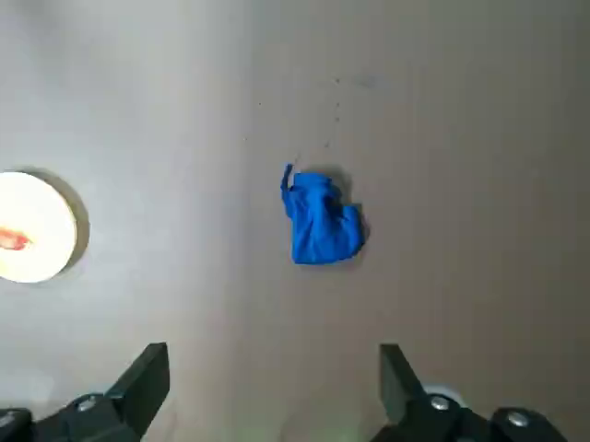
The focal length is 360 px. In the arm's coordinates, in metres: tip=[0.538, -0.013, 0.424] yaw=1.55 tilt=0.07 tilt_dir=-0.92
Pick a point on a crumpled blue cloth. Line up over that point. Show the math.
Crumpled blue cloth: pixel (321, 219)
Spot straight below the gripper: (304, 217)
Error right in the image ≈ 0.025 m
Error up in the image ≈ -0.001 m
Image right, in the arm's axes = (cos(yaw), sin(yaw)) = (cos(1.55), sin(1.55)) = (0.021, 1.000)
Image up, in the arm's axes = (-sin(yaw), cos(yaw)) = (-1.000, 0.021)
Move = error right × image right + error up × image up = 0.025 × (0.021, 1.000) + (-0.001) × (-1.000, 0.021) = (0.002, 0.025) m
Goal = tip + move = (0.538, -0.013) + (0.002, 0.025) = (0.540, 0.012) m
Distance to move = √(0.002² + 0.025²) = 0.025 m
Already lined up (within 0.02 m)? 0.025 ≥ 0.02, so no
